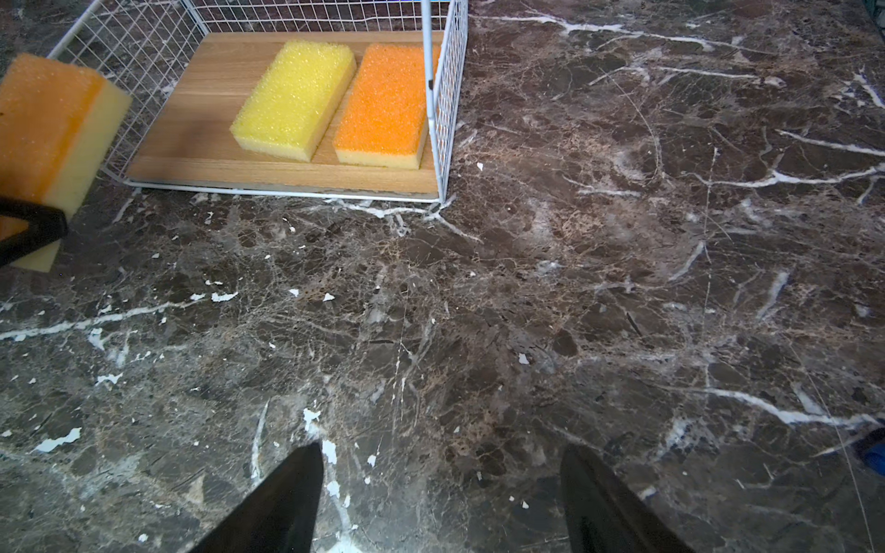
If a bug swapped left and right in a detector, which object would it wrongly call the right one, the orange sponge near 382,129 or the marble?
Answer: The orange sponge
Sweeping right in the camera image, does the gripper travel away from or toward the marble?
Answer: Toward
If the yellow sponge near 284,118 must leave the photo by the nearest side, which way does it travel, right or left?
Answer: Left
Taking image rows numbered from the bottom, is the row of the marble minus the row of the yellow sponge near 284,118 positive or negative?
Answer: Negative
